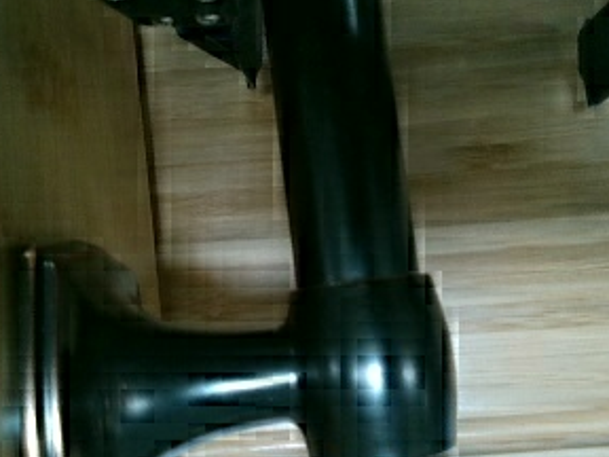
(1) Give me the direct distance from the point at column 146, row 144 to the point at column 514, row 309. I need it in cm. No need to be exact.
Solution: 11 centimetres
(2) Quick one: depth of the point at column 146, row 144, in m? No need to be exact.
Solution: 0.18 metres
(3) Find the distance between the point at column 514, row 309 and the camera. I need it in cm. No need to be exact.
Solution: 18 centimetres
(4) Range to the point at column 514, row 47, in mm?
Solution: 187 millimetres
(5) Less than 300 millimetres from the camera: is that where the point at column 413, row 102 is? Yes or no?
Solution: yes
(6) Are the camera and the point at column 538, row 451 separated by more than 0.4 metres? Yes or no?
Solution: no
